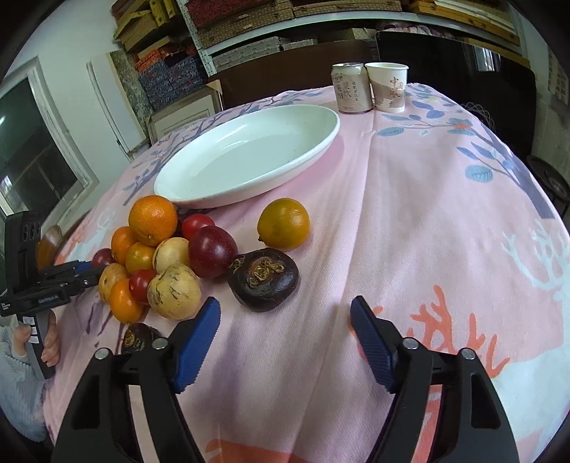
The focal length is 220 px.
Prompt: If I want a cropped picture showing the dark fruit at pixel column 262, row 277 without the paper cup at pixel column 388, row 77, should I cut from the left or right side? Return JSON.
Response: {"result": "right"}

Prompt: If the dark fruit at pixel column 262, row 277 and the drink can at pixel column 351, row 82 swapped places, would the dark fruit at pixel column 262, row 277 look smaller to the camera afterward? Return JSON.
Response: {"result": "yes"}

Prompt: To wedge a folded napkin into the gap between the drink can at pixel column 351, row 82 and the dark fruit at pixel column 262, row 277, which side of the drink can at pixel column 351, row 82 should it go against, from the camera's view: right or left? Return JSON.
Response: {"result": "left"}

Prompt: The paper cup at pixel column 388, row 77 would fall on which page of a book spread, right or left, if the image is printed mirrored? Return JSON.
Response: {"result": "left"}

Prompt: With one ping from a sonar on the camera, would it pick up the echo off the paper cup at pixel column 388, row 77 before the one off the dark fruit at pixel column 262, row 277? Return JSON.
Response: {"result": "no"}

